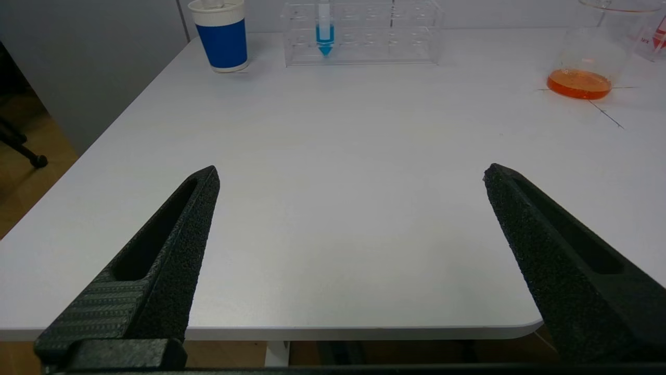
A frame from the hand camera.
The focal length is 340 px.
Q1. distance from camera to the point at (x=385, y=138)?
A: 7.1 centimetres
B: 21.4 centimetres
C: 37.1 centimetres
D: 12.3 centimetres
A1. C

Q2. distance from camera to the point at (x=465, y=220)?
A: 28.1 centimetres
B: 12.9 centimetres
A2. A

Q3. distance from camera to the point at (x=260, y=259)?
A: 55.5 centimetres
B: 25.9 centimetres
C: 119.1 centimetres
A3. B

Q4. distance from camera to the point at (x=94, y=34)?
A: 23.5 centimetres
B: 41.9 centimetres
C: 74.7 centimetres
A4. C

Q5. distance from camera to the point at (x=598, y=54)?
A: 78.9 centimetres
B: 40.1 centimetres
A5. B

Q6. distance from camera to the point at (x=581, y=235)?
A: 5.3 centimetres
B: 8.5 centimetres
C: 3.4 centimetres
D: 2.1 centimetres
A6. B

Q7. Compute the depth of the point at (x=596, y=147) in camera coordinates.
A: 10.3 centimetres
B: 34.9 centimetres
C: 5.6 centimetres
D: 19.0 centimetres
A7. B

